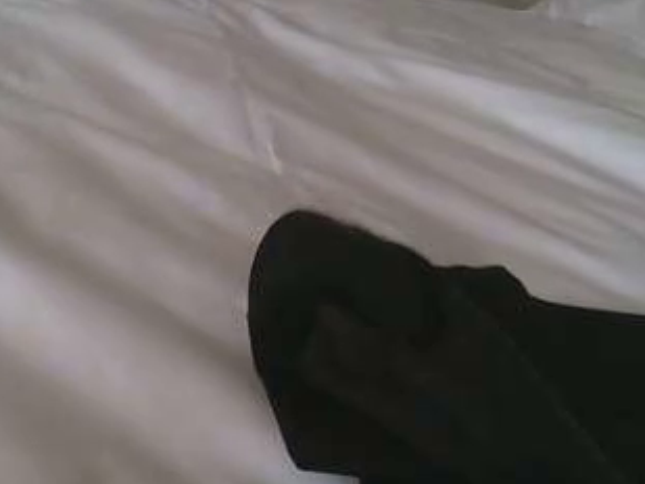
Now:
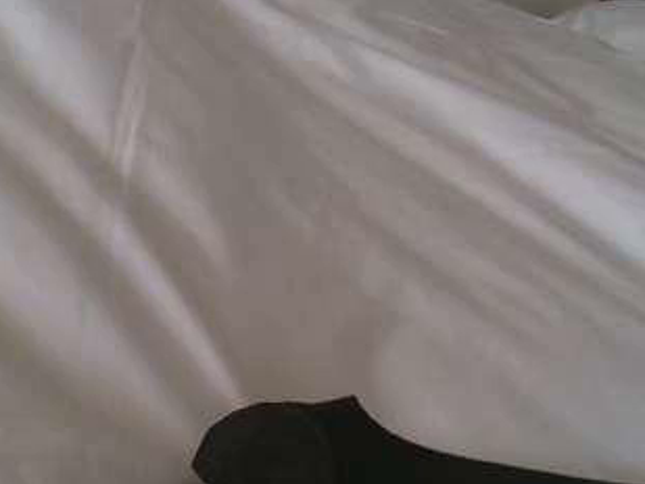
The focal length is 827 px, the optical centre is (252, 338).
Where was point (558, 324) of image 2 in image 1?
[605, 234]
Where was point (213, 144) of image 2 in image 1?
[325, 146]
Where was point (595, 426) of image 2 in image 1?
out of view
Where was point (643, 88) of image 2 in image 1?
[625, 58]
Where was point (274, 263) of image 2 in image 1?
[402, 217]
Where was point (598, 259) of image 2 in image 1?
[622, 190]
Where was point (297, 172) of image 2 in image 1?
[389, 157]
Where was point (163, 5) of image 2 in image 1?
[238, 50]
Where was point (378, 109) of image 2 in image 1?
[424, 106]
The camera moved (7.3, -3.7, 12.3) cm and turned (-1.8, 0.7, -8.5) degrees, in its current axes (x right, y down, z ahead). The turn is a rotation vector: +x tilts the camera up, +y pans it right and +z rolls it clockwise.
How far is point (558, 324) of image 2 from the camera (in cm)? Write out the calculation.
Match in image 1: (605, 234)
Lens distortion: small
Corrected for the turn = (605, 234) rotated by (1.8, -0.7, 8.5) degrees = (608, 261)
Parallax in y = 261 - 324 = -63 px
Pixels from centre = 261 - 338 = -77 px
Depth = (focal length * move down - pixels from centre * move ahead) / parallax = (827 * (-3.7) - (-77) * 12.3) / (-63) = (-3059.9 - (-947.1)) / (-63) = -2112.8 / (-63) = 33.5 cm
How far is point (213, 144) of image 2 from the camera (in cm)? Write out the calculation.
Match in image 1: (325, 146)
Lens distortion: small
Corrected for the turn = (325, 146) rotated by (1.8, -0.7, 8.5) degrees = (345, 131)
Parallax in x = 345 - 213 = 132 px
Pixels from centre = 345 - 252 = 93 px
Depth = (focal length * move right - pixels from centre * move ahead) / parallax = (827 * 7.3 - 93 * 12.3) / 132 = (6037.1 - 1143.9) / 132 = 4893.2 / 132 = 37.1 cm
